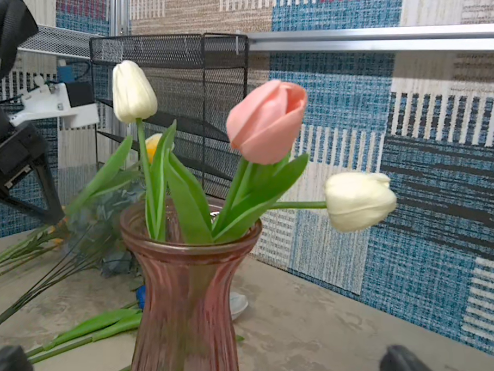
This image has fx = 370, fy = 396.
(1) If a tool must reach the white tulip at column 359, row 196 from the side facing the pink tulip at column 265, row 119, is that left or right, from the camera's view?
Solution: left
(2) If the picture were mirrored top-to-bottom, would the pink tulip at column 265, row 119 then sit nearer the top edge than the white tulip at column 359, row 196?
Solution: no
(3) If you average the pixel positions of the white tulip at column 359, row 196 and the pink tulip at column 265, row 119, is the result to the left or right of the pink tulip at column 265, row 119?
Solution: right
